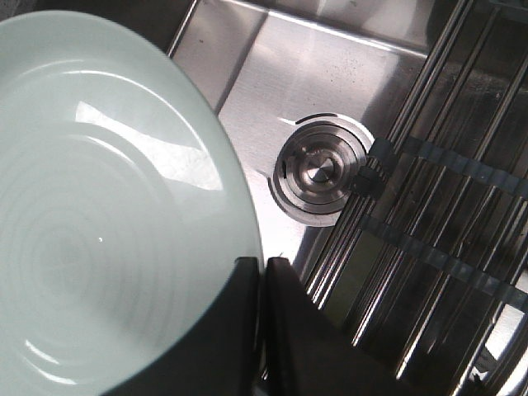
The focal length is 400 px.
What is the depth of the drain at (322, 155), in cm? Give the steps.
True span: about 13.8 cm
Opposite edges: (293, 217), (342, 116)
Span in pixels = sqrt((342 - 293)^2 + (217 - 116)^2) = 112 px
Depth = focal length * true span / span in pixels = 400 * 13.8 / 112 = 49.3 cm
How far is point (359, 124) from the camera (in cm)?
48.8
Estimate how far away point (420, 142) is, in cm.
30.6
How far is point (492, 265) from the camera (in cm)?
30.0
